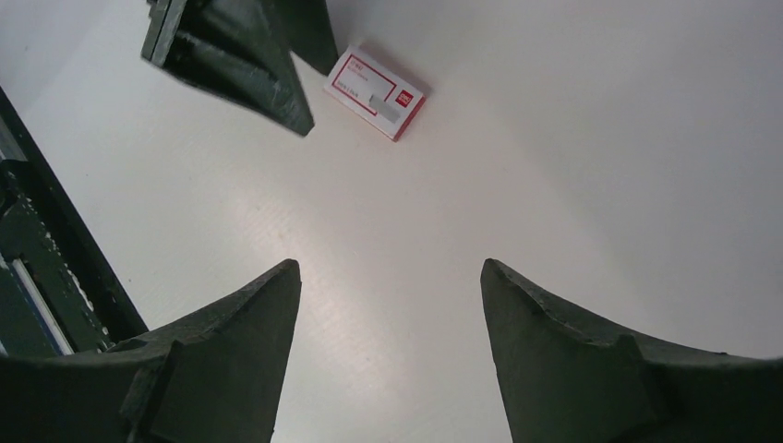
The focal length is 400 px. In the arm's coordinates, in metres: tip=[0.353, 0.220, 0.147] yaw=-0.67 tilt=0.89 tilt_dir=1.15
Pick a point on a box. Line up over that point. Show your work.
Box: pixel (376, 92)
Going straight down, the gripper lands at: (448, 239)
Gap right in the picture ≈ -0.053 m
Gap up in the picture ≈ 0.107 m
Picture right, in the arm's axes = (cos(yaw), sin(yaw)) = (cos(-0.67), sin(-0.67)) = (0.784, -0.621)
Picture up, in the arm's axes = (-sin(yaw), cos(yaw)) = (0.621, 0.784)
Move = gap right × picture right + gap up × picture up = -0.053 × (0.784, -0.621) + 0.107 × (0.621, 0.784) = (0.025, 0.117) m
Target = tip + move = (0.353, 0.220) + (0.025, 0.117) = (0.378, 0.337) m
Distance to move = √(0.025² + 0.117²) = 0.120 m
Lined up already (within 0.02 m)? 0.120 ≥ 0.02, so no
